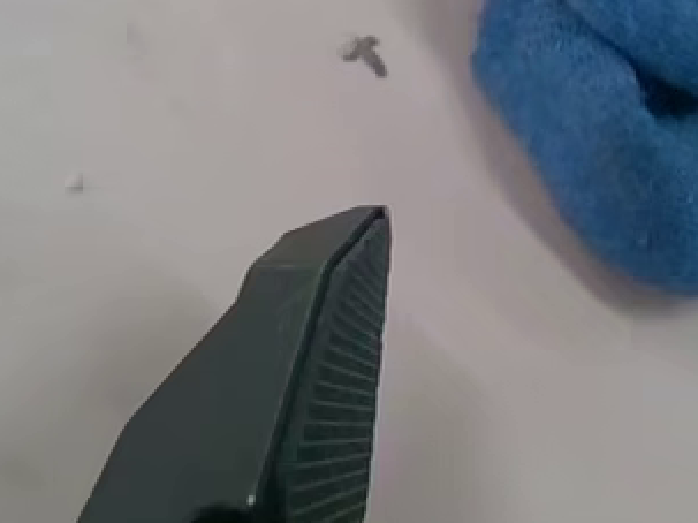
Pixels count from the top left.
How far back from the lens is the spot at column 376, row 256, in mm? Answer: I'd say 99 millimetres.
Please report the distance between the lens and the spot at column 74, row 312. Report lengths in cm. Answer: I'd estimate 12.3 centimetres.
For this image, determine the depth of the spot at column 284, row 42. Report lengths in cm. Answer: 15.1 centimetres or so.
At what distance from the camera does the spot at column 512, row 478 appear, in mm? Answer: It's about 123 millimetres away.
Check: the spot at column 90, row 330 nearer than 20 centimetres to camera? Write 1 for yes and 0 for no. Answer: 1
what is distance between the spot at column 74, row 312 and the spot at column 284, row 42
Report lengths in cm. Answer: Around 5.6 centimetres, point to point.
